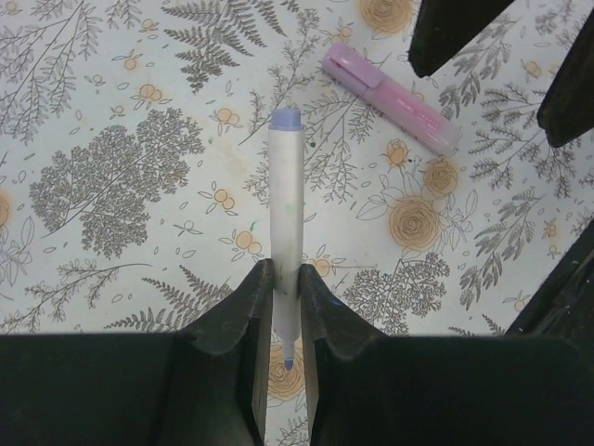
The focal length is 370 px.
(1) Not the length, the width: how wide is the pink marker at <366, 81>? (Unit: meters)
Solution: About 0.022 m.
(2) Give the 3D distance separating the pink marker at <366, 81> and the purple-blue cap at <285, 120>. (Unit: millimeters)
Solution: About 165 mm.
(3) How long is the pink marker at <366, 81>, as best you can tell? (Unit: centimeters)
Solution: About 11.8 cm.
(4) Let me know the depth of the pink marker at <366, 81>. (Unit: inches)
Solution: About 10.3 in.
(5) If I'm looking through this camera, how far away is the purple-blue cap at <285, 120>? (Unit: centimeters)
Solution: About 12.3 cm.
